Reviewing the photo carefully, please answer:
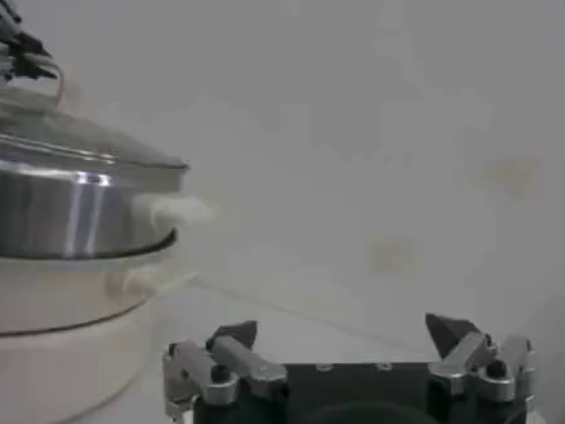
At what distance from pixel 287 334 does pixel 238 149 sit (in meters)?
0.309

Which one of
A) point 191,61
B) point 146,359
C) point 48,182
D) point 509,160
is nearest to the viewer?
point 48,182

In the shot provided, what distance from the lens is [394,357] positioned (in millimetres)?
608

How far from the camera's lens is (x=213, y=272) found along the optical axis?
0.718 metres

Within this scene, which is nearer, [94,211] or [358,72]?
[94,211]

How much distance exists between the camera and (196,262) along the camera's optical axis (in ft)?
2.370

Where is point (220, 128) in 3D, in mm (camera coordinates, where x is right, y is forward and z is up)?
(-100, 704, 137)

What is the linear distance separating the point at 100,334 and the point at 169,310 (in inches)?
10.47

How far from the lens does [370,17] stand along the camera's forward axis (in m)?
0.633

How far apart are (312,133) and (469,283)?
35.0 centimetres

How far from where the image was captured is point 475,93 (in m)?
0.612

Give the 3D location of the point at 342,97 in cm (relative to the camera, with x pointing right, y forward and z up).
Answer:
(9.5, 65.2, 18.0)

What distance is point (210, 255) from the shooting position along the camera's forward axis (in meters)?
0.717

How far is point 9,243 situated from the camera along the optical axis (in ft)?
0.927

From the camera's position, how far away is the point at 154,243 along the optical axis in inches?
14.63

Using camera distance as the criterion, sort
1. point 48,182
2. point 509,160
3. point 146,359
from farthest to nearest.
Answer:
point 509,160
point 146,359
point 48,182

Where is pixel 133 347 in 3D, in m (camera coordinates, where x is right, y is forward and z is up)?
(-0.137, 0.396, -0.126)

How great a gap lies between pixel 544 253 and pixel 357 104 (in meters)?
0.379

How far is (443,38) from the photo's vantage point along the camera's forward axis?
61.4 cm

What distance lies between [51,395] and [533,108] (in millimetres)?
689

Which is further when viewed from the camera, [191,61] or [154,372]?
[191,61]

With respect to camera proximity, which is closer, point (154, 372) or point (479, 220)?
point (154, 372)

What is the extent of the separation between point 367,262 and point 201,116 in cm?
36.7
